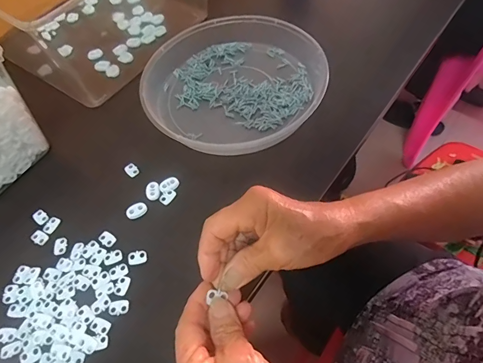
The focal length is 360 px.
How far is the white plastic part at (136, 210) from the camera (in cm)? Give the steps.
Edges: (126, 216), (146, 206)
Physical size ≈ 2.5 cm
Apparent size = √((146 − 126)² + (216 − 206)²) = 22 px
Distance from the camera = focal length × physical size ÷ apparent size = 360 × 2.5 ÷ 22 = 40.9 cm
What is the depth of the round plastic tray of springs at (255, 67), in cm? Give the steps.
Edges: (139, 84), (328, 84)
Physical size ≈ 25.0 cm
Apparent size = 328 − 139 = 189 px
Distance from the camera = focal length × physical size ÷ apparent size = 360 × 25.0 ÷ 189 = 47.6 cm
